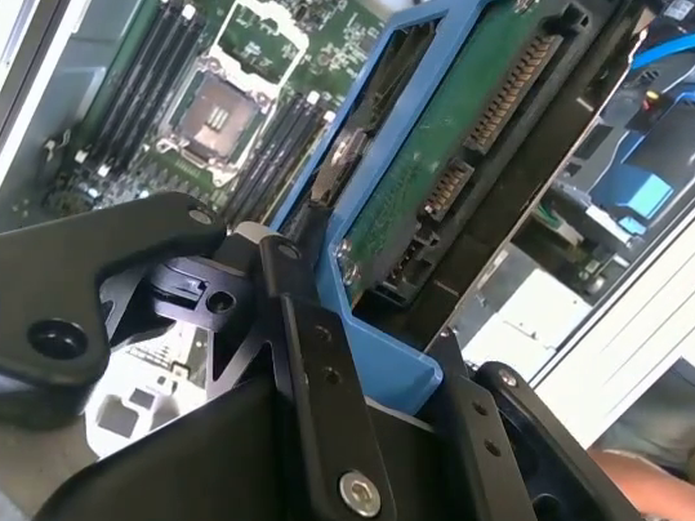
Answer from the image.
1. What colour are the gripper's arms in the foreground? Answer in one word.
Black
2. Can you tell me whether the spot @ column 460, row 155 or point column 663, row 516 is closer to the camera?
the spot @ column 460, row 155
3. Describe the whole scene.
A mechanical gripper reaches in from the bottom of the view towards a blue frame around a circuit board with connectors. Behind it, at the upper left, is a motherboard with a processor socket between rows of memory slots. On the right are pale panels, some blue parts and cables, and a bit of a person's skin shows at the lower right edge.
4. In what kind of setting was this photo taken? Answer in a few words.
Over opened computer hardware
